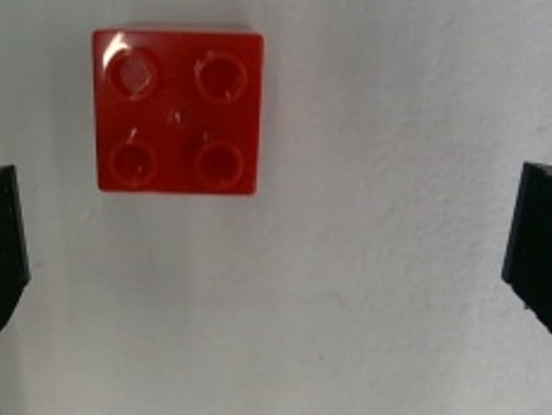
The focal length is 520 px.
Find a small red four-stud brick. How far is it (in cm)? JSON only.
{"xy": [176, 111], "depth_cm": 9.8}
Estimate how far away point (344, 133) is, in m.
0.141
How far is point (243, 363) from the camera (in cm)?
15.9
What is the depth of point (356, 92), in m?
0.138
